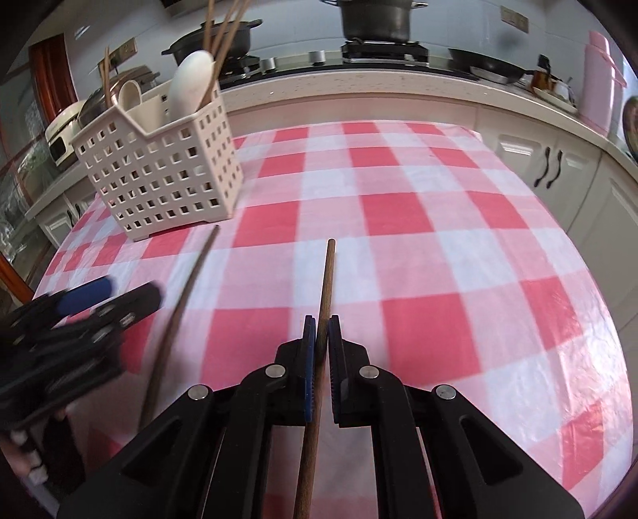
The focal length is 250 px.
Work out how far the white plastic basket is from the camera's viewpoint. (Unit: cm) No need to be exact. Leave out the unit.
17
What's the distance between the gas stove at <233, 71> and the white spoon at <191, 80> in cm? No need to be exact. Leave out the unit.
51
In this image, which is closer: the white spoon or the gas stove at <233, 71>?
white spoon
